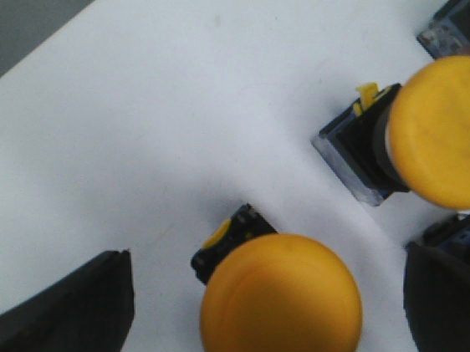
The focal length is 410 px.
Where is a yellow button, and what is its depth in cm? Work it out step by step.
Location: (281, 311)
Endpoints: (201, 317), (361, 317)
Size in the image = 361 - 201 = 160 px
Actual size: about 3.8 cm
Depth = focal length * actual size / size in the image = 410 * 3.8 / 160 = 9.7 cm
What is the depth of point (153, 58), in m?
0.162
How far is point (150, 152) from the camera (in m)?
0.163
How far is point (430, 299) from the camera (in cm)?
9.7
